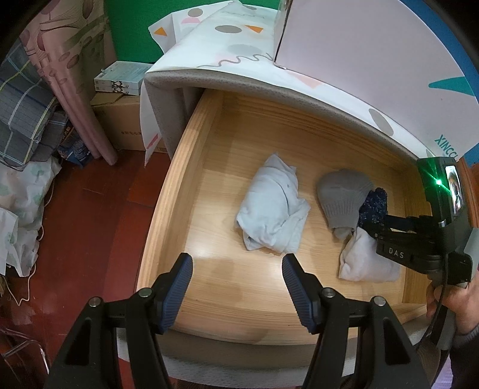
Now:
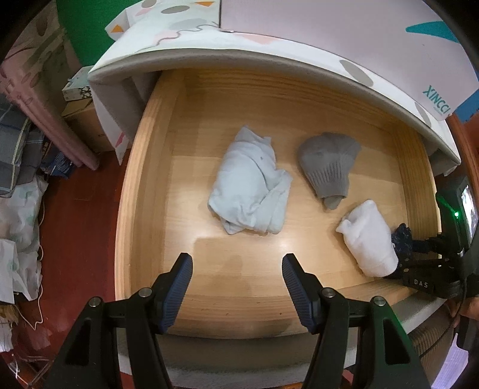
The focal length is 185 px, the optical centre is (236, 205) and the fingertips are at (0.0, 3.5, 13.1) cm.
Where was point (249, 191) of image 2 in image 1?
[274, 213]
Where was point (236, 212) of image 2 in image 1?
[260, 231]
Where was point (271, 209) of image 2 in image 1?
[290, 232]
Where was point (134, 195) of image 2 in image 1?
[173, 201]
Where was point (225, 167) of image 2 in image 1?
[255, 188]
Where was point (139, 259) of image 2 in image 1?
[165, 260]
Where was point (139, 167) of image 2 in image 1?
[180, 175]
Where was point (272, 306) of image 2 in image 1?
[279, 319]
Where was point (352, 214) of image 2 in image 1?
[357, 243]
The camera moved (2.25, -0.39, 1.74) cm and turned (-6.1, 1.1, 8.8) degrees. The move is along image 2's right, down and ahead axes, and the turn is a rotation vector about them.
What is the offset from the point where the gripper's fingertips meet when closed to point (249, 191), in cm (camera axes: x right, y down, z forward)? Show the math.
Match in image 1: (274, 213)
Lens distortion: small
Corrected for the turn = (274, 213) rotated by (6.1, -1.1, -8.8) degrees = (270, 188)
Disparity in x = 270 - 249 = 21 px
Pixels from centre = 270 - 236 = 34 px
Depth = (focal length * move right - pixels from centre * move ahead) / disparity = (185 * 2.25 - 34 * 1.74) / 21 = (416.25 - 59.16) / 21 = 357.09 / 21 = 17.0 cm
Right of the camera = (x - centre x) * depth / focal length = (249 - 236) * 17.0 / 185 = 1.2 cm
Down from the camera = (y - centre y) * depth / focal length = (191 - 205) * 17.0 / 185 = -1.3 cm
Offset = (right, down, depth) - fingertips = (1.2, -1.3, 17.0) - (0.0, 3.5, 13.1) = (1.2, -4.8, 3.9) cm
Between the fingers? no
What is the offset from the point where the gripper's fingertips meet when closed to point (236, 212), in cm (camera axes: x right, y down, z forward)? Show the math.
Match in image 1: (260, 231)
Lens distortion: small
Corrected for the turn = (260, 231) rotated by (6.1, -1.1, -8.8) degrees = (258, 208)
Disparity in x = 258 - 236 = 22 px
Pixels from centre = 258 - 236 = 22 px
Depth = (focal length * move right - pixels from centre * move ahead) / disparity = (185 * 2.25 - 22 * 1.74) / 22 = (416.25 - 38.28) / 22 = 377.97 / 22 = 17.2 cm
Right of the camera = (x - centre x) * depth / focal length = (236 - 236) * 17.2 / 185 = 0.0 cm
Down from the camera = (y - centre y) * depth / focal length = (212 - 205) * 17.2 / 185 = 0.7 cm
Offset = (right, down, depth) - fingertips = (0.0, 0.7, 17.2) - (0.0, 3.5, 13.1) = (0.0, -2.8, 4.1) cm
Between the fingers? no
